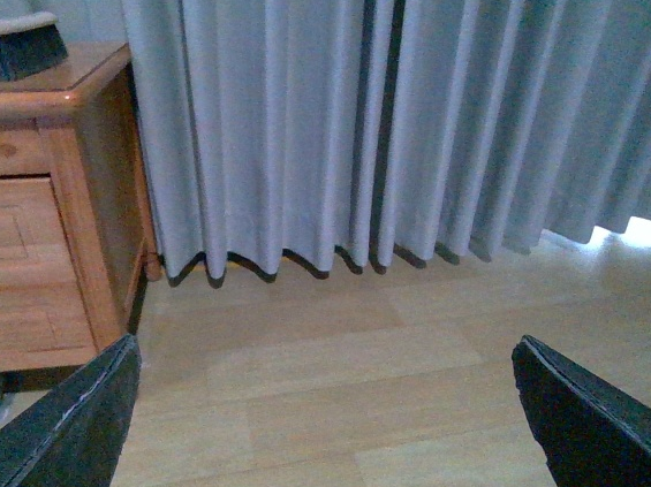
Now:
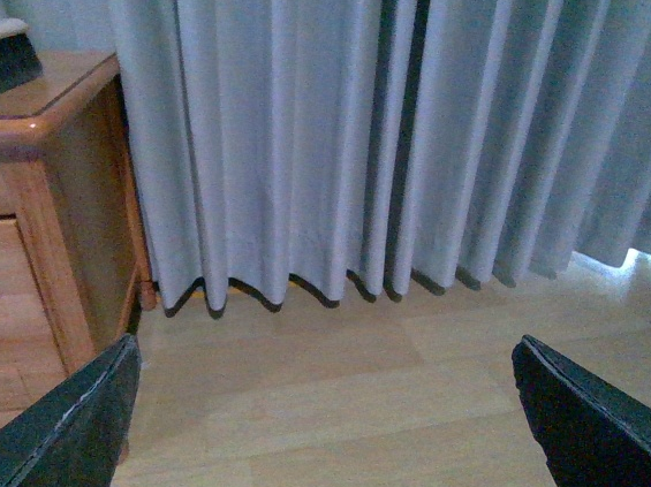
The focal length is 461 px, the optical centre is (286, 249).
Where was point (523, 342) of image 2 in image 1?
on the gripper
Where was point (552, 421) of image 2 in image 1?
on the gripper
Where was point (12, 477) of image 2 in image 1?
on the gripper
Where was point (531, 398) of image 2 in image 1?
on the gripper
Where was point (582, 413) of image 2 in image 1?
on the gripper
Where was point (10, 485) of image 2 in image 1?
on the gripper
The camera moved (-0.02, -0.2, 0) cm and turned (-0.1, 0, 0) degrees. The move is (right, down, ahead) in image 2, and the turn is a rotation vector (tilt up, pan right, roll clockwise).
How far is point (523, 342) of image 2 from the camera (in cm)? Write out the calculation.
In image 1: it moves with the camera, so can't triangulate
Depth by eye ≈ 9.8 cm
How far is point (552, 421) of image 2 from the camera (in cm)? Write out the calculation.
In image 1: it moves with the camera, so can't triangulate
Depth by eye ≈ 8.7 cm
